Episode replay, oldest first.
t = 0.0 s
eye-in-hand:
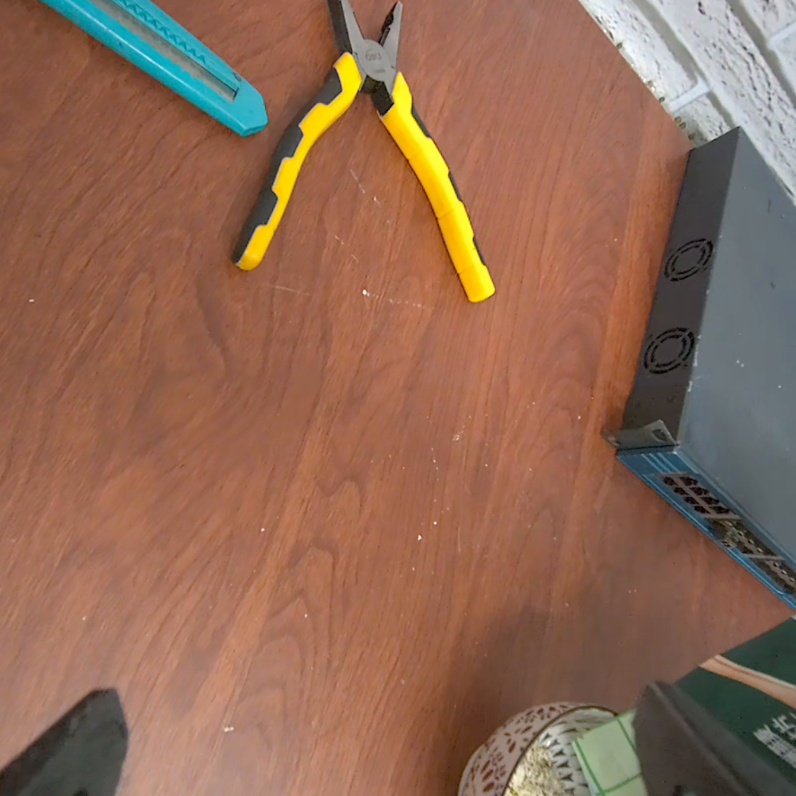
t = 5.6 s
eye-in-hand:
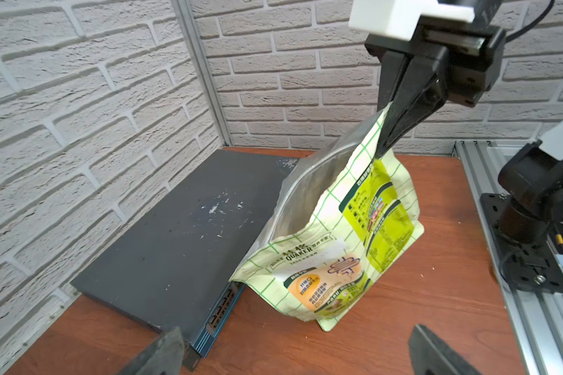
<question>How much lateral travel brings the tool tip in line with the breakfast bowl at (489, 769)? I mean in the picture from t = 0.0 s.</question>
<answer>right 4.6 cm</answer>
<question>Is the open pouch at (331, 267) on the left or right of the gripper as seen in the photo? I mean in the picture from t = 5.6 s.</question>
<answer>right</answer>
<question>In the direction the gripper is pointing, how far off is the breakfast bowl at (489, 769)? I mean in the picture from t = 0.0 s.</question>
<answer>7.9 cm</answer>
